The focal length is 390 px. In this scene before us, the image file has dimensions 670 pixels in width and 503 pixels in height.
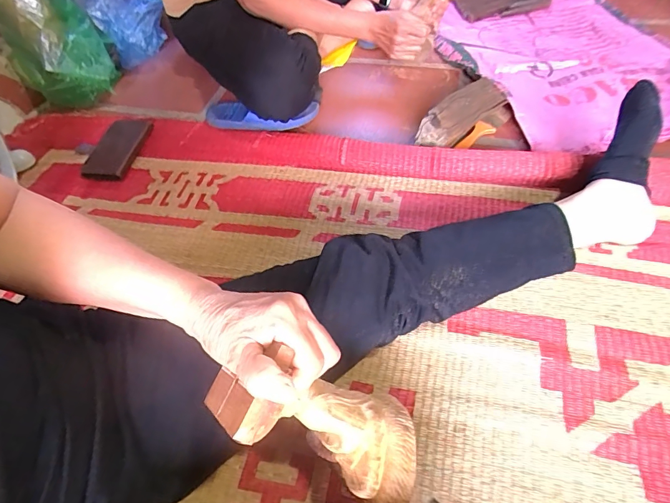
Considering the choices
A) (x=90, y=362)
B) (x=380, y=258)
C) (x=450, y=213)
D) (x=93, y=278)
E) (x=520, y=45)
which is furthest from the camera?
(x=520, y=45)

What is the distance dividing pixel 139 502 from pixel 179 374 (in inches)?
4.35

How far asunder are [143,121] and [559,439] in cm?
84.1

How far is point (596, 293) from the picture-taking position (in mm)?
501

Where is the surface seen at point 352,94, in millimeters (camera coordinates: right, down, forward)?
(37, -337, 842)

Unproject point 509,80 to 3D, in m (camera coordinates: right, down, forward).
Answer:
(0.343, -0.334, 0.769)

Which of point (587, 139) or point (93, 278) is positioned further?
point (587, 139)

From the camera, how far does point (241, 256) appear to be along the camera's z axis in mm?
596

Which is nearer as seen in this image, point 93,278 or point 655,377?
point 93,278

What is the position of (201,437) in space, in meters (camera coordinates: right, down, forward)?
(-0.125, 0.174, 0.366)

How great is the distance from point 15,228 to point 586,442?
559 millimetres

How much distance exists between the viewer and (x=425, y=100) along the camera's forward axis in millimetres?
776

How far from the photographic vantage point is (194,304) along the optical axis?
0.305m

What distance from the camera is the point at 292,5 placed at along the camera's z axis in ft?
2.420

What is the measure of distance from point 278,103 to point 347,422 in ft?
1.723

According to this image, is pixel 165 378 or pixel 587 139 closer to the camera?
pixel 165 378

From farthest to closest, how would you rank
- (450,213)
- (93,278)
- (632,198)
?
(450,213) > (632,198) > (93,278)

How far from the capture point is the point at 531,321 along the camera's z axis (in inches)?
19.24

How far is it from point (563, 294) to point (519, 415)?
173 mm

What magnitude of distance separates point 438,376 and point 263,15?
71.5 centimetres

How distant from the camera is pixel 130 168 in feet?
2.348

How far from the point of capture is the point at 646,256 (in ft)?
1.714

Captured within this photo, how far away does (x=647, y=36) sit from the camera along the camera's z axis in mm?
825
